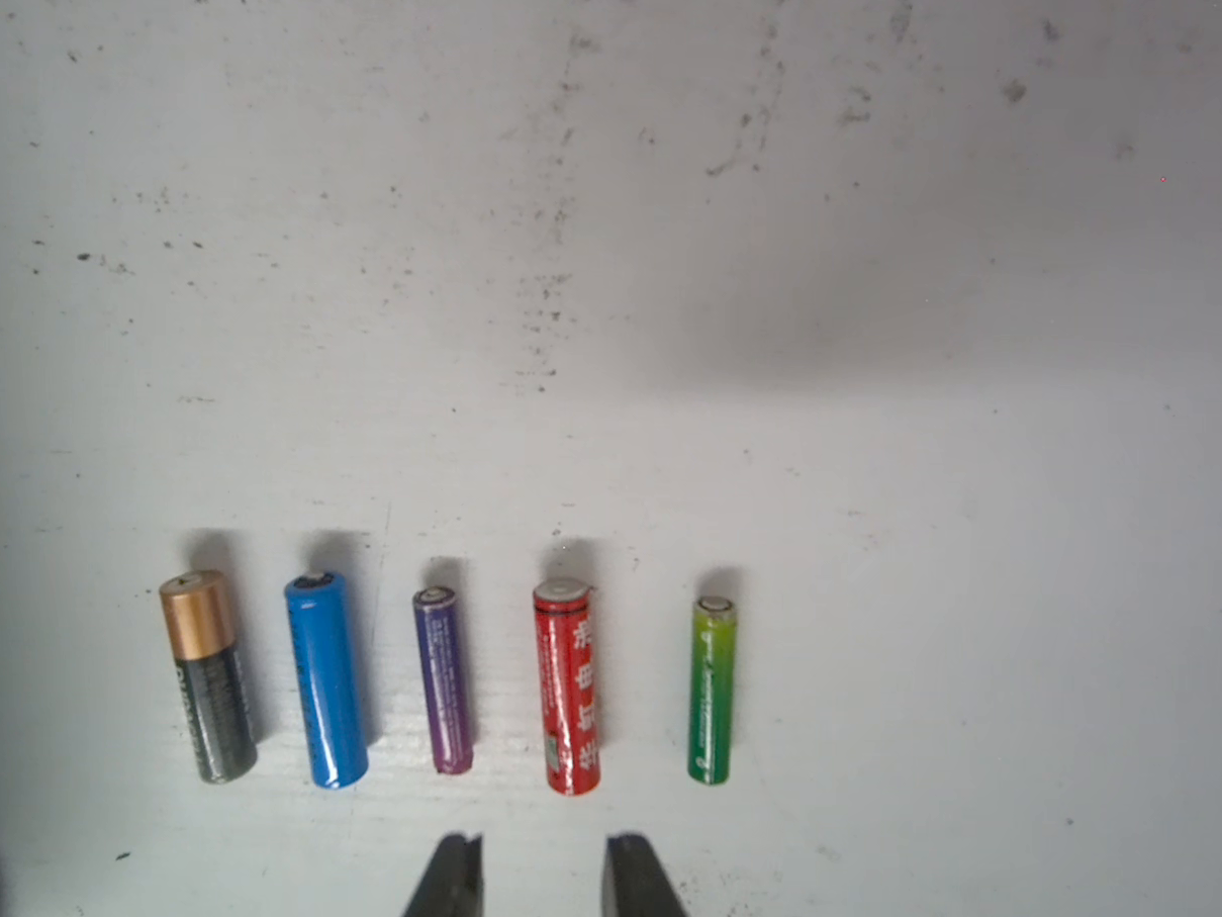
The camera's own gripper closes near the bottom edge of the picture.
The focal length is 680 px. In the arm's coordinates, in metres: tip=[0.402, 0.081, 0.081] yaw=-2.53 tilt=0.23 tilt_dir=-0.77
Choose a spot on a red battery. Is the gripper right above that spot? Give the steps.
Red battery: pixel (561, 601)
Going straight down, the gripper lands at: (539, 655)
Gap right in the picture ≈ 0.004 m
Gap up in the picture ≈ 0.013 m
Picture right, in the arm's axes = (cos(yaw), sin(yaw)) = (cos(-2.53), sin(-2.53)) = (-0.819, -0.574)
Picture up, in the arm's axes = (-sin(yaw), cos(yaw)) = (0.574, -0.819)
Move = gap right · picture right + gap up · picture up = 0.004 · (-0.819, -0.574) + 0.013 · (0.574, -0.819) = (0.004, -0.013) m
Goal = tip + move = (0.402, 0.081) + (0.004, -0.013) = (0.406, 0.068) m
Distance to move = √(0.004² + (-0.013)²) = 0.014 m
Lined up (within 0.02 m)? 0.014 < 0.02, so yes
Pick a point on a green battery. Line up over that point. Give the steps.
Green battery: pixel (710, 744)
Going straight down, the gripper lands at: (539, 655)
Gap right in the picture ≈ 0.041 m
Gap up in the picture ≈ -0.022 m
Picture right, in the arm's axes = (cos(yaw), sin(yaw)) = (cos(-2.53), sin(-2.53)) = (-0.819, -0.574)
Picture up, in the arm's axes = (-sin(yaw), cos(yaw)) = (0.574, -0.819)
Move = gap right · picture right + gap up · picture up = 0.041 · (-0.819, -0.574) + (-0.022) · (0.574, -0.819) = (-0.046, -0.006) m
Goal = tip + move = (0.402, 0.081) + (-0.046, -0.006) = (0.356, 0.075) m
Distance to move = √((-0.046)² + (-0.006)²) = 0.046 m
Lined up to begin with (within 0.02 m)? 0.046 ≥ 0.02, so no
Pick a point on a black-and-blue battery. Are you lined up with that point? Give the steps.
Black-and-blue battery: pixel (318, 605)
Going straight down, the gripper lands at: (539, 655)
Gap right in the picture ≈ -0.051 m
Gap up in the picture ≈ 0.010 m
Picture right, in the arm's axes = (cos(yaw), sin(yaw)) = (cos(-2.53), sin(-2.53)) = (-0.819, -0.574)
Picture up, in the arm's axes = (-sin(yaw), cos(yaw)) = (0.574, -0.819)
Move = gap right · picture right + gap up · picture up = -0.051 · (-0.819, -0.574) + 0.010 · (0.574, -0.819) = (0.048, 0.021) m
Goal = tip + move = (0.402, 0.081) + (0.048, 0.021) = (0.450, 0.102) m
Distance to move = √(0.048² + 0.021²) = 0.052 m
Lined up (within 0.02 m)? 0.052 ≥ 0.02, so no
